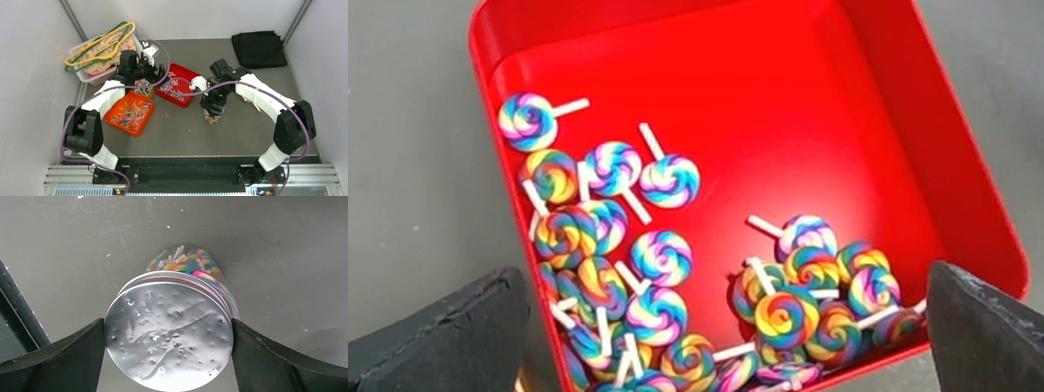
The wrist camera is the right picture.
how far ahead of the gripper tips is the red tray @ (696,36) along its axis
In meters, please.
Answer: 0.193 m
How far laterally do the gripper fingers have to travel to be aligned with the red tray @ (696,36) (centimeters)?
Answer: 1.5 cm left
